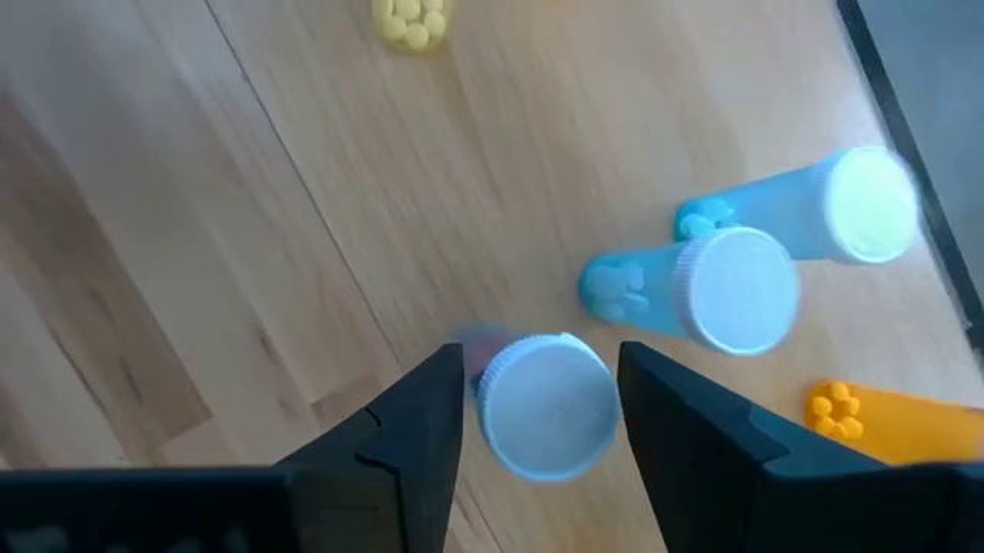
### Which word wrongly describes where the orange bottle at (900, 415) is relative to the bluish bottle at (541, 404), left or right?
Left.

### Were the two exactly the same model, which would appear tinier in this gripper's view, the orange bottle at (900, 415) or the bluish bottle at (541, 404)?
The orange bottle.

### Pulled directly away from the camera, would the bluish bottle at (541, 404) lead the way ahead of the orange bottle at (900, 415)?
No.

